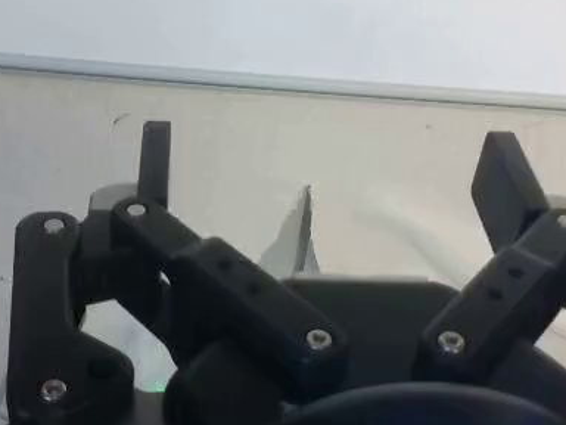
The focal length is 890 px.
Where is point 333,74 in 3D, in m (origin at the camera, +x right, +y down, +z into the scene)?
(0.034, -0.094, 0.625)

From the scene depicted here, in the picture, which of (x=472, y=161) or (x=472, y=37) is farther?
(x=472, y=161)

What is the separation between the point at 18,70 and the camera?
61.6cm

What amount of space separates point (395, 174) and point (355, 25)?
13.7 centimetres

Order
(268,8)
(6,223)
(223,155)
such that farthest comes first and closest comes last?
(6,223), (223,155), (268,8)

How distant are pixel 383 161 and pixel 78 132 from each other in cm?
22.9

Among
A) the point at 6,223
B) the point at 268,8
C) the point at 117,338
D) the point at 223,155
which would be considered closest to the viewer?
the point at 268,8

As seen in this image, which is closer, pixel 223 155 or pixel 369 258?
pixel 223 155

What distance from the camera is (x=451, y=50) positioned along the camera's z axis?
61.6 cm

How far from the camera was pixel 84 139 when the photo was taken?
668mm

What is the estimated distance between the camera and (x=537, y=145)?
67.6 centimetres

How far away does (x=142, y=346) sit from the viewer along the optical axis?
0.844 m

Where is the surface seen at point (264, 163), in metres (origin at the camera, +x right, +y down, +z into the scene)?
(-0.014, -0.037, 0.683)

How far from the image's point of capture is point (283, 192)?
703mm

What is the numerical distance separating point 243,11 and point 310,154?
131 mm

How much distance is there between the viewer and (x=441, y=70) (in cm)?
62.6

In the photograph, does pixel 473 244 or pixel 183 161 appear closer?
pixel 183 161

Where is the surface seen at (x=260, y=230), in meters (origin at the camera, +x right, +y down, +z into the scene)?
(-0.019, 0.015, 0.734)

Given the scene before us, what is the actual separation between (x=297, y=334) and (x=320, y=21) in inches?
18.87

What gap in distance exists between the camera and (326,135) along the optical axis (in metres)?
0.663

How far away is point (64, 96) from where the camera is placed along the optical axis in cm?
63.8

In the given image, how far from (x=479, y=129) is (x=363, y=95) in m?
0.091

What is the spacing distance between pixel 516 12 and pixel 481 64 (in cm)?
4.2
